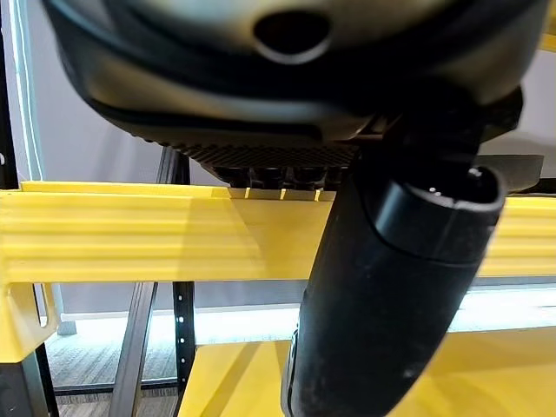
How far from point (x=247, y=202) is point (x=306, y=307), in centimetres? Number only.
6.1
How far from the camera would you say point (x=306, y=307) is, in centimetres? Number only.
8.5
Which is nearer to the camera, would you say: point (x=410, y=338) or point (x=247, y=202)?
point (x=410, y=338)
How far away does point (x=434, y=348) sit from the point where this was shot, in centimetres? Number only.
7.3
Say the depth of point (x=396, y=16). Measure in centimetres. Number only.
4.1
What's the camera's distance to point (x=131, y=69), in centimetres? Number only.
4.5
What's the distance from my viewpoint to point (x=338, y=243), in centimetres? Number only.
7.2
